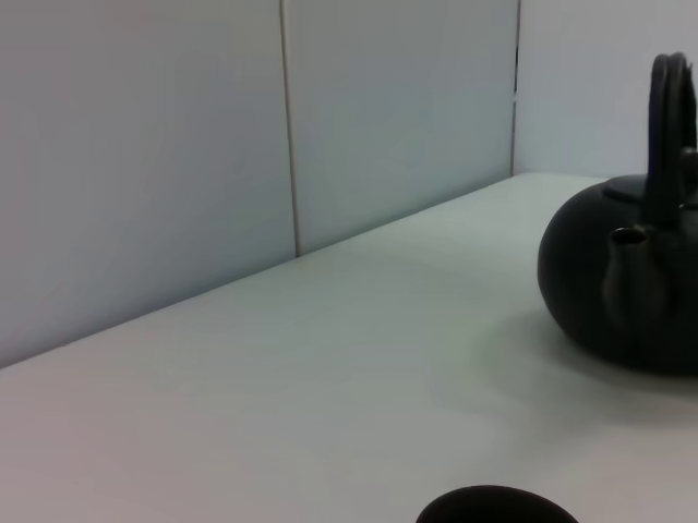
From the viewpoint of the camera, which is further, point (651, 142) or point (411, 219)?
point (411, 219)

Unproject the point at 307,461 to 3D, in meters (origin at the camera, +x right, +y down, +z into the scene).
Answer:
(-0.015, 0.083, 0.281)

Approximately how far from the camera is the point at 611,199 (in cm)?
34.1

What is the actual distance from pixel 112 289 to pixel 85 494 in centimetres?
18.3

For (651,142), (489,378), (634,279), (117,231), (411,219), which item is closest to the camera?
(634,279)

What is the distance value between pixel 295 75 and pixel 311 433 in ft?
1.019

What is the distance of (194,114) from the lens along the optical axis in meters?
0.452

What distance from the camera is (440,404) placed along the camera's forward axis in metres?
0.320

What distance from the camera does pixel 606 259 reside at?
32.5 cm

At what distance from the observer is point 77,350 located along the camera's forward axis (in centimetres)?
39.6

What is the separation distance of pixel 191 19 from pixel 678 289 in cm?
33.1

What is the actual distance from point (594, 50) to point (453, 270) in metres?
0.394

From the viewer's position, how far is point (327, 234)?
22.88 inches

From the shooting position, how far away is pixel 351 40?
1.837ft

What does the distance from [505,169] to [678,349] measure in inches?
21.28

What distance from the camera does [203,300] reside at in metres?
0.467

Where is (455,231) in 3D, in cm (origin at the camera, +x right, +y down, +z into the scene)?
(10.4, -3.0, 60.9)

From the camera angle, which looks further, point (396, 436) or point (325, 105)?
point (325, 105)

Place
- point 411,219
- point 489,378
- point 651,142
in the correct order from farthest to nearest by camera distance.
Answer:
point 411,219 → point 489,378 → point 651,142

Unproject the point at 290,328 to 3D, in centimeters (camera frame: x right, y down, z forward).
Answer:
(-3.2, 4.0, 41.4)

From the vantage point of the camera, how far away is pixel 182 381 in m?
0.354

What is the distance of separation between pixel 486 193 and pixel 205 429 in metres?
0.521

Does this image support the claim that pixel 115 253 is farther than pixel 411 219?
No
